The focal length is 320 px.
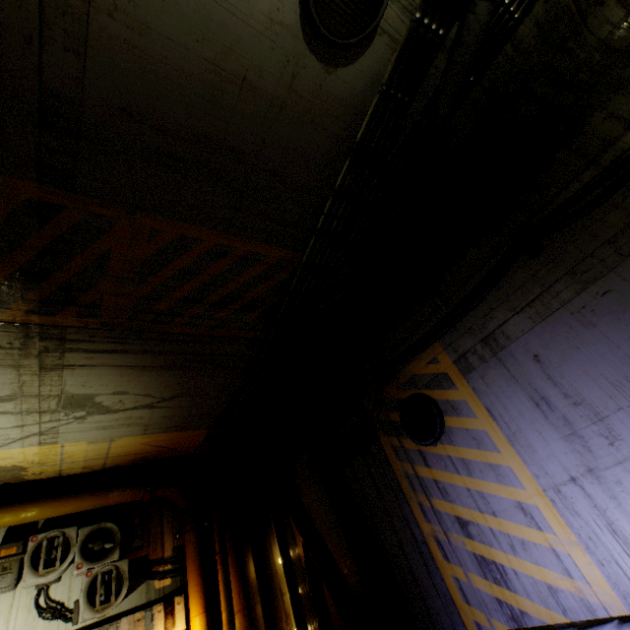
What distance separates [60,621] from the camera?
6402 millimetres

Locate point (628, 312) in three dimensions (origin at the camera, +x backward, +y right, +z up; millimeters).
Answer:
(-3365, 3349, 26)

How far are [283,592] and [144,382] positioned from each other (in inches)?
253

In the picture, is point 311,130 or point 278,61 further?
point 311,130

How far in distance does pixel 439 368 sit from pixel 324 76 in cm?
424

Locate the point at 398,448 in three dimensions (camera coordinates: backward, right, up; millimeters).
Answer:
(-5551, 1466, -2350)

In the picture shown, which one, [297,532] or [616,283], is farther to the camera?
[297,532]

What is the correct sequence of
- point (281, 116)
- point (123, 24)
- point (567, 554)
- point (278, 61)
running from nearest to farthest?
point (123, 24) → point (278, 61) → point (281, 116) → point (567, 554)

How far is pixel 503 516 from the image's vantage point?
162 inches

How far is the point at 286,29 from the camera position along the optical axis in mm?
2816

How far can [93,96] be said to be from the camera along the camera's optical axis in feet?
8.96

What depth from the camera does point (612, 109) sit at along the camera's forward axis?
12.0 feet

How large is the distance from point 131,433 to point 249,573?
4.48m

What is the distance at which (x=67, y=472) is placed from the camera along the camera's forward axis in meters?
7.61

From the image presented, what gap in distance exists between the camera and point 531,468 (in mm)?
3924

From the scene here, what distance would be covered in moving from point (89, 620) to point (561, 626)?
8.69 m

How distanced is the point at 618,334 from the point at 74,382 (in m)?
7.67

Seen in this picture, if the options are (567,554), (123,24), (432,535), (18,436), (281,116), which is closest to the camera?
(123,24)

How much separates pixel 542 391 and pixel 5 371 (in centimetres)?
746

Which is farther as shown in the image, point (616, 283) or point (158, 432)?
point (158, 432)

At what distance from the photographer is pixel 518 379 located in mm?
4145

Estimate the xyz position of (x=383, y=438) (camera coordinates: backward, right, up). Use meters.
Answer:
(-5.84, 1.27, -2.29)

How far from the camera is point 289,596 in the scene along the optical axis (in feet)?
23.7
